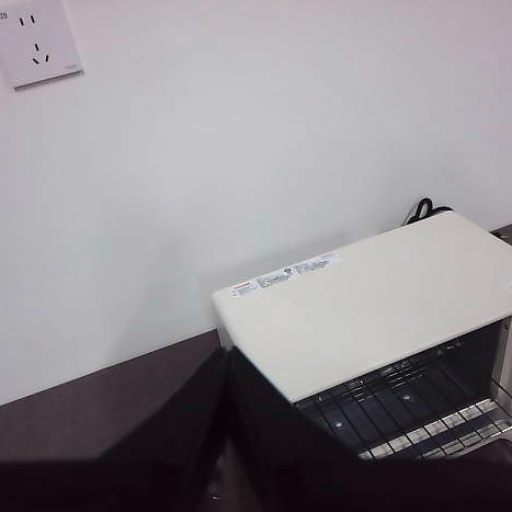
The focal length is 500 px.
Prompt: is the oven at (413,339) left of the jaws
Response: no

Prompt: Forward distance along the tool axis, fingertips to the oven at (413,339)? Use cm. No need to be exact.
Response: 34cm

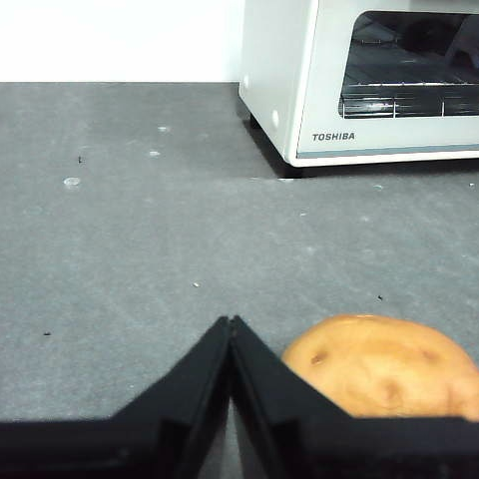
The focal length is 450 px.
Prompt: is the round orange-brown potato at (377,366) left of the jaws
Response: no

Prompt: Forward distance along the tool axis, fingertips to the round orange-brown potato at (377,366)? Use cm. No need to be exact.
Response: 5cm

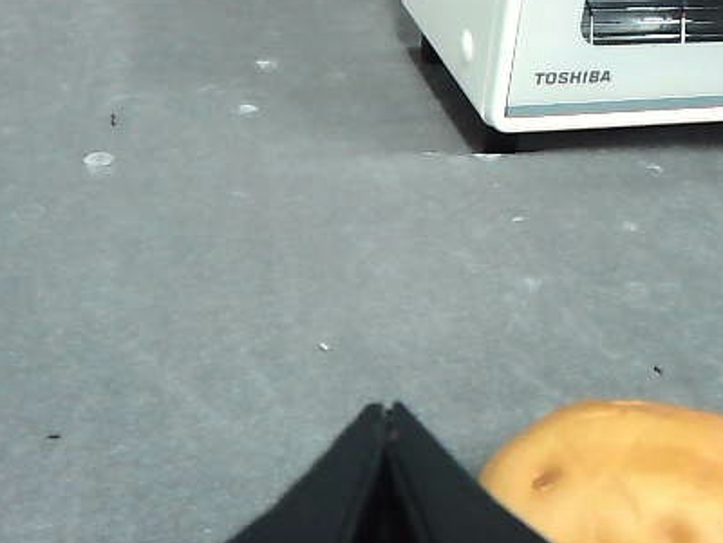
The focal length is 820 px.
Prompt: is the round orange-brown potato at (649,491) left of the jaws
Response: no

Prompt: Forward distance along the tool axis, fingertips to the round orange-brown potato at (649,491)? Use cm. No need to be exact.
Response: 6cm

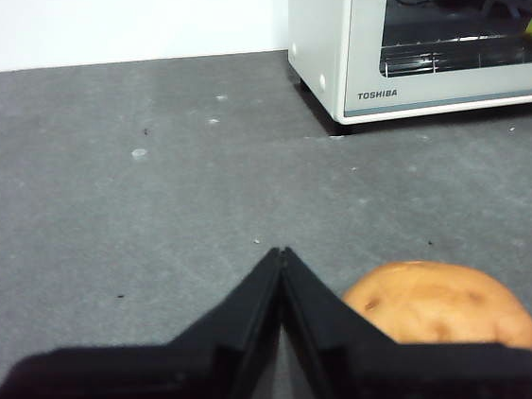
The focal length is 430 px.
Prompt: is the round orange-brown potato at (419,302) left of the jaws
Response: no

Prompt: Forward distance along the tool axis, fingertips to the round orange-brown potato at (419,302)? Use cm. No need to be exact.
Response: 6cm

